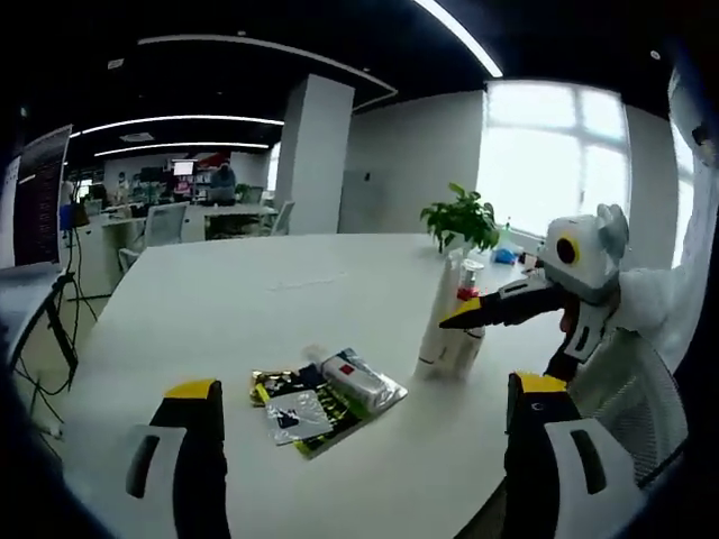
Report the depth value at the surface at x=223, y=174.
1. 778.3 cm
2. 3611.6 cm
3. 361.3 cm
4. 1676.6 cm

3.

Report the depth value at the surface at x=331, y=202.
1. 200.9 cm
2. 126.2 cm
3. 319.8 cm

3.

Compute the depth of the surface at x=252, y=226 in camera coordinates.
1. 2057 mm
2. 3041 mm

2.

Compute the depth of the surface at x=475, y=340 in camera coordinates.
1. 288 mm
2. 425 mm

1.

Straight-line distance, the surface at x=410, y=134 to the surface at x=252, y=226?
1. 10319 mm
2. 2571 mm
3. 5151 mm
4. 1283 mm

2.

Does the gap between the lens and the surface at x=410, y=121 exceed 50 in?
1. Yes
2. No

1.

